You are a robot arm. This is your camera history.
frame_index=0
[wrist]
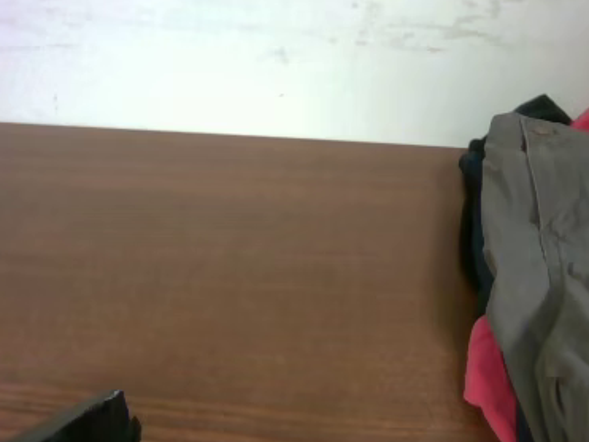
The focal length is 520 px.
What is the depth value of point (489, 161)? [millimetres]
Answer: 407 mm
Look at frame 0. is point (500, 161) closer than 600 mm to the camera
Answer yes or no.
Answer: Yes
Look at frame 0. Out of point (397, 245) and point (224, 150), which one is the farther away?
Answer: Point (224, 150)
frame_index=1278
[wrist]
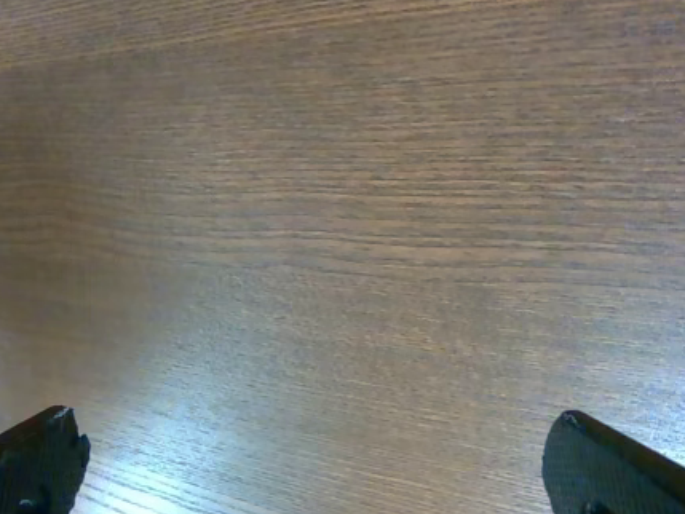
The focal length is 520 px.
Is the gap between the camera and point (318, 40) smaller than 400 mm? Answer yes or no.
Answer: Yes
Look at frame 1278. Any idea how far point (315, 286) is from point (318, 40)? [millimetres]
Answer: 108 mm
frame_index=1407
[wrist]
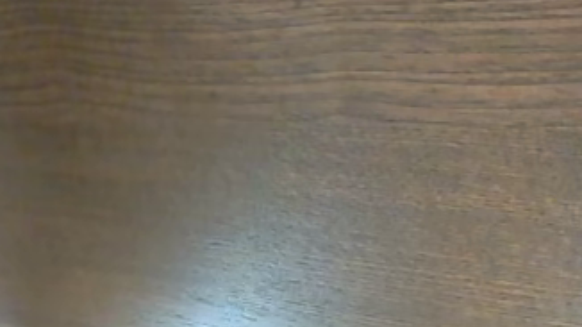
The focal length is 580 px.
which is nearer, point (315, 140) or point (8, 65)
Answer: Point (315, 140)
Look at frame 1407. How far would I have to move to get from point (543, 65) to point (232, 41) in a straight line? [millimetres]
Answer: 124 mm
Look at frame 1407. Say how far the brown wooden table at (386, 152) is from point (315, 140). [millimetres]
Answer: 31 mm
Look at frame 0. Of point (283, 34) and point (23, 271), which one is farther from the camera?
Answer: Point (283, 34)
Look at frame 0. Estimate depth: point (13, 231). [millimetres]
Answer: 470 mm
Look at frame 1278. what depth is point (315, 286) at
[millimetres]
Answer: 242 mm
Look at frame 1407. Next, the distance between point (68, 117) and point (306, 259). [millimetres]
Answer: 142 mm
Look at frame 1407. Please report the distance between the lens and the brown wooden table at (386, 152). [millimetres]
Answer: 222 mm
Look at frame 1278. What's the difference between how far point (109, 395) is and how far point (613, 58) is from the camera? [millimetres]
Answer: 118 mm
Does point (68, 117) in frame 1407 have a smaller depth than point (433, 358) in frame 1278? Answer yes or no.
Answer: No
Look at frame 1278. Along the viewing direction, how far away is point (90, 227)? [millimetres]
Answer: 281 mm
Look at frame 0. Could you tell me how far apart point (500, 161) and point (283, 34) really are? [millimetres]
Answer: 292 mm
